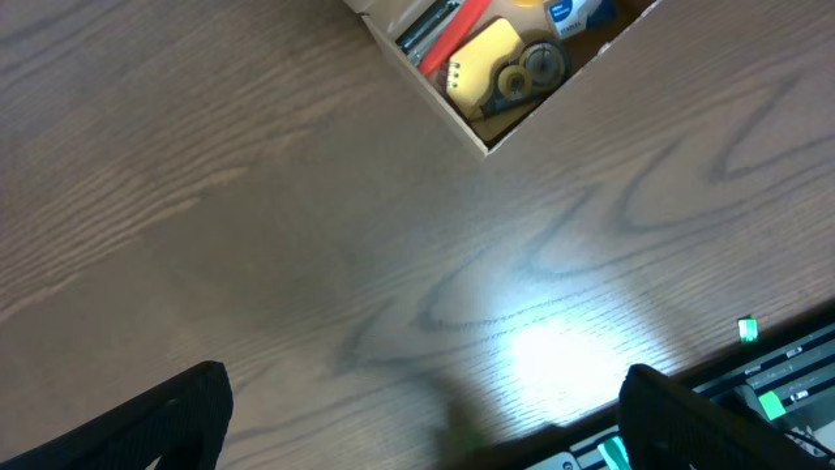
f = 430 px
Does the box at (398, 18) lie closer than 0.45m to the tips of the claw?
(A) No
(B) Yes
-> (B)
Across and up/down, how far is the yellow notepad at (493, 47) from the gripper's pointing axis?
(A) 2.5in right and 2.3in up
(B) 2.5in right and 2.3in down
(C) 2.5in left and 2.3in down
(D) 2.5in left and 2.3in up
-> (A)
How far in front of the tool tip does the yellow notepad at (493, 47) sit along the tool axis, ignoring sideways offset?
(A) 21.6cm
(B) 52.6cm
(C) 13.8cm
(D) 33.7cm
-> (D)
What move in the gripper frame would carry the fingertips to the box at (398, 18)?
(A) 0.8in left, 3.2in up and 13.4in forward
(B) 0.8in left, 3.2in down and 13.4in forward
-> (A)
